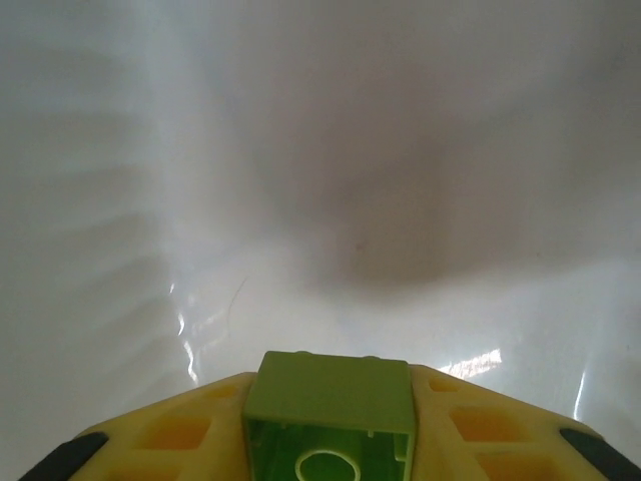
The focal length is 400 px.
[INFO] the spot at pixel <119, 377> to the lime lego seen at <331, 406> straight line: 4 inches
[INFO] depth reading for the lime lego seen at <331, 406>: 3 inches
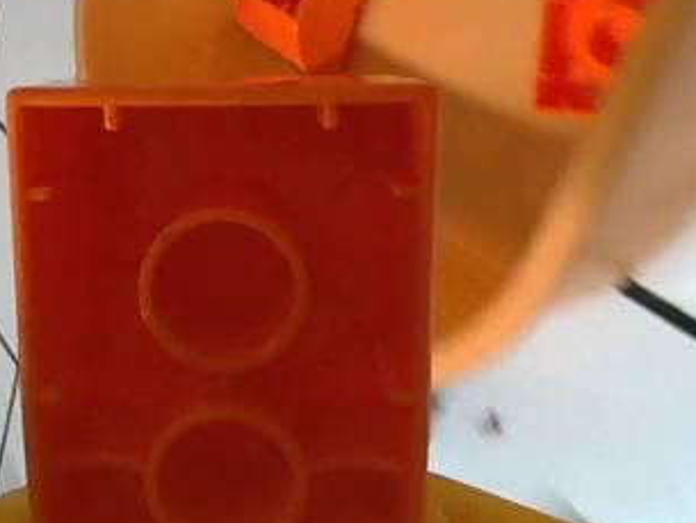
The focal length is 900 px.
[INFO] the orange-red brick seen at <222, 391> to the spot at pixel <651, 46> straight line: 3 inches
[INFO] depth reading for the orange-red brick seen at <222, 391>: 3 inches
